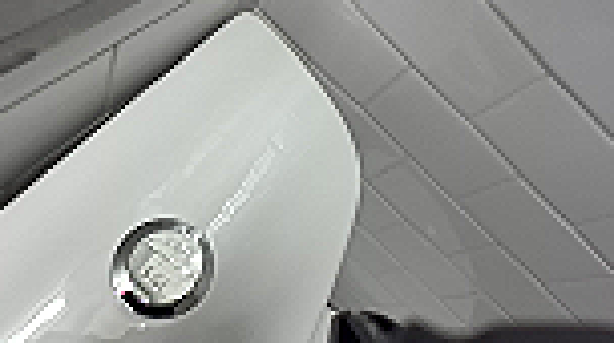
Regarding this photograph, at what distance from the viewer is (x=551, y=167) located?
1.128ft

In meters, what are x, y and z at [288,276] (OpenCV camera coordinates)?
(-0.013, 0.072, 0.246)

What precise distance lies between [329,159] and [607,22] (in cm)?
21.6

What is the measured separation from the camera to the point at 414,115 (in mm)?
378

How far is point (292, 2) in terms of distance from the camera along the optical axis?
362 mm

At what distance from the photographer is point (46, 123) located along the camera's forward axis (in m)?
0.20

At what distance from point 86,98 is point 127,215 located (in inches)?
3.10

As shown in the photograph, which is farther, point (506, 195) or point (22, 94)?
point (506, 195)

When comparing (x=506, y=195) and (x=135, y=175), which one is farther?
(x=506, y=195)

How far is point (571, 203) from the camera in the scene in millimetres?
356

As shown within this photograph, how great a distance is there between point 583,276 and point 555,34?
0.27 metres

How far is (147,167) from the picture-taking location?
229mm

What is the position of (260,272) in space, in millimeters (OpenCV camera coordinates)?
(-31, 67, 236)

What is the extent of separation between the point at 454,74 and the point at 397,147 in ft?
0.34

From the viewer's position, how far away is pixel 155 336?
0.19 meters

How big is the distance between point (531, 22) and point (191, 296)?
0.31 m

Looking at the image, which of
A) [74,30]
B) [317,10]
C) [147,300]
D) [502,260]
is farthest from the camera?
[502,260]

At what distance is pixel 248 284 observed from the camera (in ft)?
0.75

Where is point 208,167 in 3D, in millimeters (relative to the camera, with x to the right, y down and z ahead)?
(-69, -3, 249)

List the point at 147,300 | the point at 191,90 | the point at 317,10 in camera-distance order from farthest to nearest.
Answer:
the point at 317,10 → the point at 191,90 → the point at 147,300

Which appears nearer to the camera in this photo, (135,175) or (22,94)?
(22,94)

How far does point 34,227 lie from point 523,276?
19.39 inches

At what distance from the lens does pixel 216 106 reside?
274 millimetres
